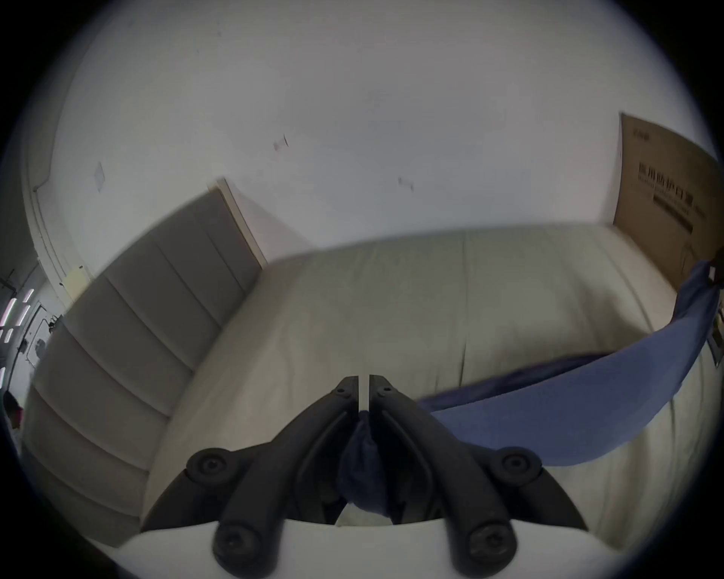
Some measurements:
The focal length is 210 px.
* **3D distance between pixel (x=396, y=329) and pixel (x=237, y=386) (cm):** 34.4
* **pixel (x=237, y=386) depth (cm):** 36.5
* **sensor-to-pixel (x=316, y=204) distance (cm):** 64.0
* **range delta pixel (x=336, y=174) minus pixel (x=408, y=132) (cm):** 10.6
